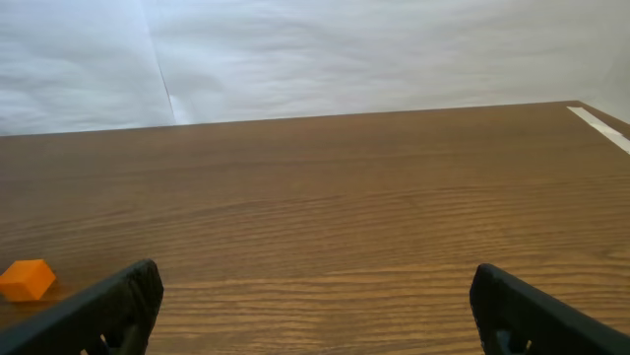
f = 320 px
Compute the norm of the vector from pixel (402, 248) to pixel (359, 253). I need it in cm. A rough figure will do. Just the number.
4
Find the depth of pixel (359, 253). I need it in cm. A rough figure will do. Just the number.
33
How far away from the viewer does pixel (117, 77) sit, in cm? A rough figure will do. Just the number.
57
